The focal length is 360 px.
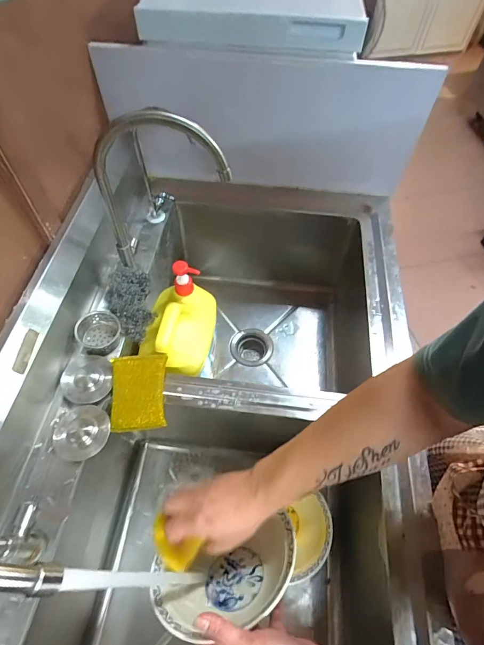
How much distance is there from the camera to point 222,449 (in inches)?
31.61

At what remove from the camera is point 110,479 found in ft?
2.371

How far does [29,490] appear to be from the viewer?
1.729 ft

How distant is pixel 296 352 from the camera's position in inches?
37.84

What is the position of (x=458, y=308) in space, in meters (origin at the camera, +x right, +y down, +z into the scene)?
(1.079, -0.071, 1.819)

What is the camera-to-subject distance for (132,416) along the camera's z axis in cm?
58.1

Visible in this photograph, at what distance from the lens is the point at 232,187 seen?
0.881 meters

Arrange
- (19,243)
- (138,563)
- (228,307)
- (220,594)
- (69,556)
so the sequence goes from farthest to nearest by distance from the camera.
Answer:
(228,307), (138,563), (69,556), (19,243), (220,594)

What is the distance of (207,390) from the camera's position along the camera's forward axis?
0.611 m

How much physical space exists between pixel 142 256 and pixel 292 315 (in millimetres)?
443

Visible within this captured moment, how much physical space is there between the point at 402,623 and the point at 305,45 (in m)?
0.925

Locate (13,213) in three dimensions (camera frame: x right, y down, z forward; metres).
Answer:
(-0.339, -0.162, 0.541)

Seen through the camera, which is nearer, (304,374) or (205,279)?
(304,374)

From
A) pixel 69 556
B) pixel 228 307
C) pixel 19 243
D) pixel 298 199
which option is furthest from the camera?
pixel 228 307

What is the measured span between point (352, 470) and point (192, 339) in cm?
41.7

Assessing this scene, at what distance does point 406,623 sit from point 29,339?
62.5 centimetres

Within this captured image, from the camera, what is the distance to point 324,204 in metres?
0.856

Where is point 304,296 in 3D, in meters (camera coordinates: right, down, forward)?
(0.186, -0.077, 1.082)

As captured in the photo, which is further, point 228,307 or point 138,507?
point 228,307

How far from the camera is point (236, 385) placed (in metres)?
0.615

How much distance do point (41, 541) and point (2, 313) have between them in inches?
12.69

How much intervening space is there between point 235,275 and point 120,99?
560 mm

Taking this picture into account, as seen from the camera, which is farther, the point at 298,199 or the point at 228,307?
the point at 228,307
